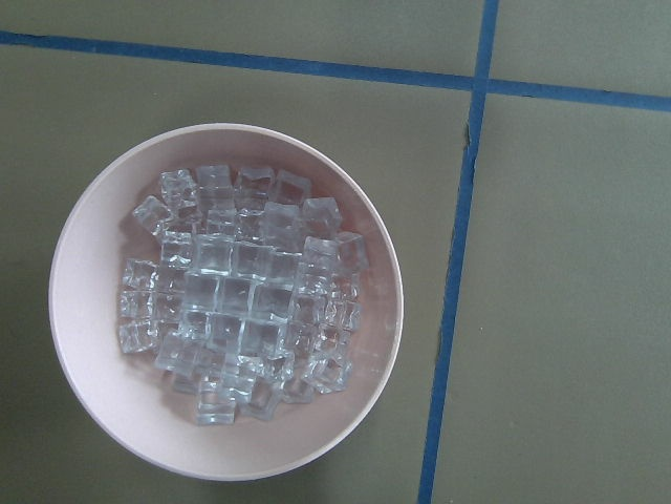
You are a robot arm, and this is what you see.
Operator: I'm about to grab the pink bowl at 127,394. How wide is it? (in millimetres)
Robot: about 203 millimetres
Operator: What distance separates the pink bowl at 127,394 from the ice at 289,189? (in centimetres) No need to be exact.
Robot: about 17 centimetres
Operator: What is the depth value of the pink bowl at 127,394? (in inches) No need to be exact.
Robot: about 12 inches
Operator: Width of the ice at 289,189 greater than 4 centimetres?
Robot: no
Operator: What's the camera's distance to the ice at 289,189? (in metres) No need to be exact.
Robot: about 0.32 metres
